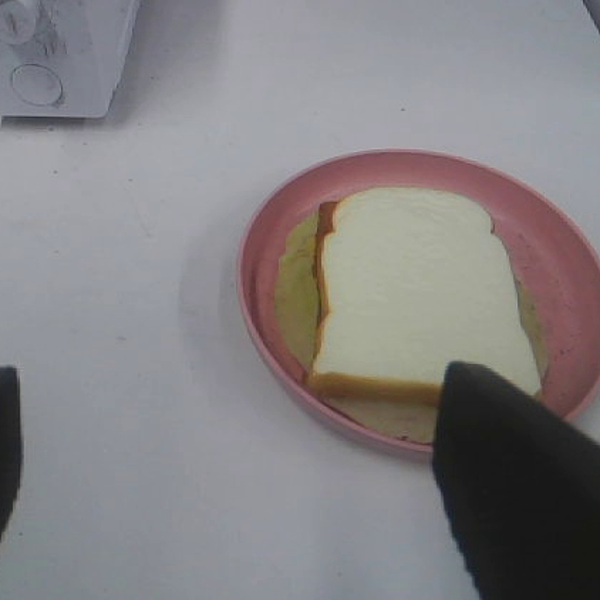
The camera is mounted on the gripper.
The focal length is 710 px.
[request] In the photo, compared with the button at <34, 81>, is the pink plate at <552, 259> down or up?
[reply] down
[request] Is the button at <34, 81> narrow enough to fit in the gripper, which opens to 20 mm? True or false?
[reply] false
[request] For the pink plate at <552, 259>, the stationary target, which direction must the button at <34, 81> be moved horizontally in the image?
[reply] right
